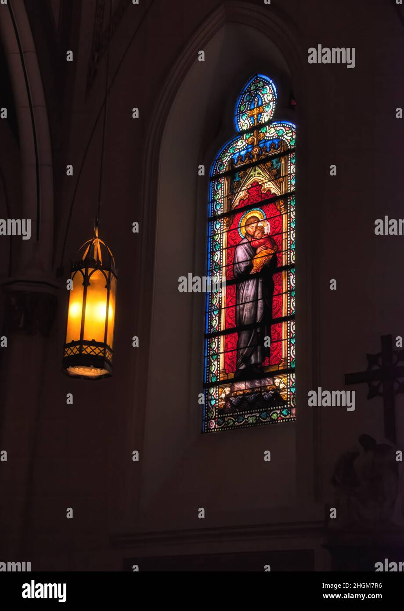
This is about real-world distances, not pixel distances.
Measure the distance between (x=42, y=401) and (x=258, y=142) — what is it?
10.4 feet

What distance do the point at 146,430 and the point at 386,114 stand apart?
3207 mm

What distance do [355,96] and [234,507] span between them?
3.38 meters

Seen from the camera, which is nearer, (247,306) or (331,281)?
(331,281)

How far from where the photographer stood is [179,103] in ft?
30.1

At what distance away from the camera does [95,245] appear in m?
6.47

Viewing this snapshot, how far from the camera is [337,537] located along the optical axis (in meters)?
6.14

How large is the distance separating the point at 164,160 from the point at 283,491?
137 inches

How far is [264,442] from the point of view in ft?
25.0

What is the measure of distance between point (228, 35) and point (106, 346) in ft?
14.0

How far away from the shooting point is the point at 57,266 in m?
9.34

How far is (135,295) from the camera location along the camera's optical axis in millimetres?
8562

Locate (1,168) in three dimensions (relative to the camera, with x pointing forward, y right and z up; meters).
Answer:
(10.04, -2.11, 1.44)

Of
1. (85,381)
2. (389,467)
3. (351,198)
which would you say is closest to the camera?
(389,467)

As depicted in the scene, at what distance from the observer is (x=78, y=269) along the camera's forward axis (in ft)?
20.6

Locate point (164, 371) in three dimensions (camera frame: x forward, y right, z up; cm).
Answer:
(836, -33, -57)

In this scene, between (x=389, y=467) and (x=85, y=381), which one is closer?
(x=389, y=467)

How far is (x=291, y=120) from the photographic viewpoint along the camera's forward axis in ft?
29.1

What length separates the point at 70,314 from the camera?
242 inches

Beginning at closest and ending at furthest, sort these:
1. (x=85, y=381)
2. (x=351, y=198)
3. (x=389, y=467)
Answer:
1. (x=389, y=467)
2. (x=351, y=198)
3. (x=85, y=381)

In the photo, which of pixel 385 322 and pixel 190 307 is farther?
pixel 190 307

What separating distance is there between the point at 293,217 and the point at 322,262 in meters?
1.28

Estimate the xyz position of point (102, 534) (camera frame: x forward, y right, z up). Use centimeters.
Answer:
(782, -82, -187)
